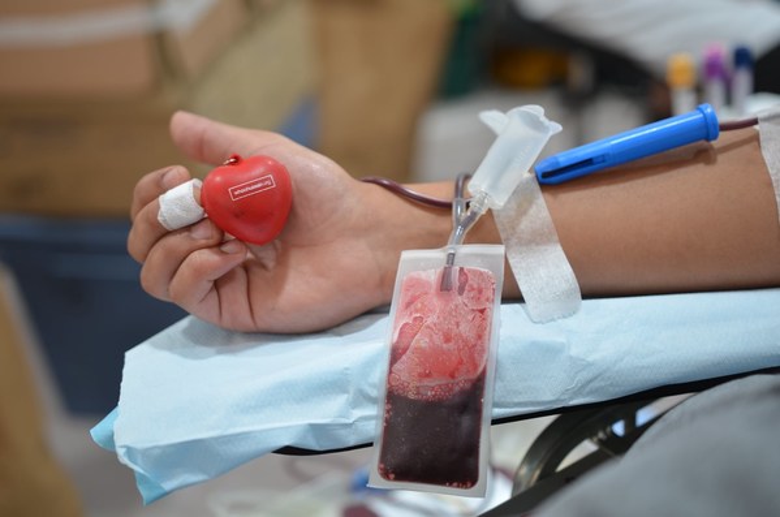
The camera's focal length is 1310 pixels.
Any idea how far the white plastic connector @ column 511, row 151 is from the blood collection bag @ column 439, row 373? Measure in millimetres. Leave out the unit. 130
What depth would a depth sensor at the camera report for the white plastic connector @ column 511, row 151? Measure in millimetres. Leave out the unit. 690
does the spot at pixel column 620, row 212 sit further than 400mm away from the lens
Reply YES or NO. YES
